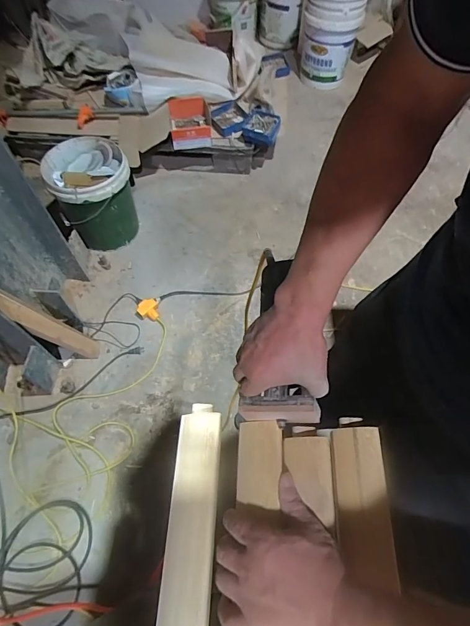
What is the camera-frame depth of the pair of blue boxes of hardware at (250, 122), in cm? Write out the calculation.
Opposite edges: (210, 113), (279, 130)
Physical size across the view ≈ 32.4 cm
Size in the image = √((279 - 210)² + (130 - 113)²) = 71 px
Focal length ≈ 370 px
Distance from the camera = focal length · physical size / size in the image = 370 · 32.4 / 71 = 168.8 cm
